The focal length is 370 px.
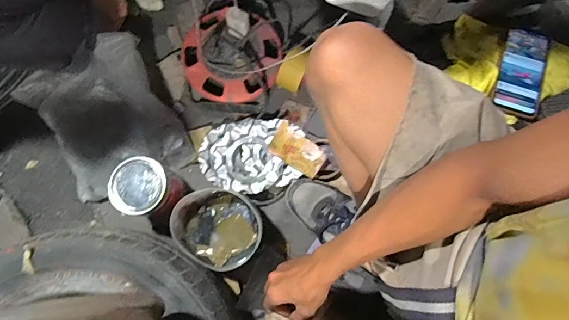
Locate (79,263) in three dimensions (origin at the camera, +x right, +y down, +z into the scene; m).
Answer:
(-0.329, 0.166, 0.602)

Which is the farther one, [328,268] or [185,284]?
[185,284]

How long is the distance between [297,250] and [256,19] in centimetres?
48.9

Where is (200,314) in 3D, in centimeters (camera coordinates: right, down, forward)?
(-13.1, 24.1, 58.3)

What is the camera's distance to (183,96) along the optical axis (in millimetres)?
817

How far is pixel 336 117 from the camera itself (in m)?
0.454

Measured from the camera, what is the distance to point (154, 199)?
0.657 meters

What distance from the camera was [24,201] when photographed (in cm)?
77.7

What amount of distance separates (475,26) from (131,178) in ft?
2.154

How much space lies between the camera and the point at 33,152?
81.3 cm

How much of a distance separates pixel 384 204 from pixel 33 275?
1.850 ft

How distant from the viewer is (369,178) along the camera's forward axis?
0.514 metres

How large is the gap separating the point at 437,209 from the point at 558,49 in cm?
43.5

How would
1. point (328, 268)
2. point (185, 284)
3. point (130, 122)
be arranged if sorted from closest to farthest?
point (328, 268), point (185, 284), point (130, 122)

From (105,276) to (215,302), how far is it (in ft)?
0.597

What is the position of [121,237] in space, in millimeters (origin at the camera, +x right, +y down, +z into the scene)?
(-269, 128, 619)

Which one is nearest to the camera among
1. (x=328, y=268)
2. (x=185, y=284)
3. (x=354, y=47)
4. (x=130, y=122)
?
(x=354, y=47)

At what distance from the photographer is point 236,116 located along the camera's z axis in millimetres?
815

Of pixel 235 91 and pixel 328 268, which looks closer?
pixel 328 268

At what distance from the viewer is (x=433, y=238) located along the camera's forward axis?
0.432 metres

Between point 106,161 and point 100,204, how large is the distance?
9.8 cm

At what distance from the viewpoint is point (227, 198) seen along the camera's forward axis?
0.743 m

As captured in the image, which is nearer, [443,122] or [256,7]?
[443,122]
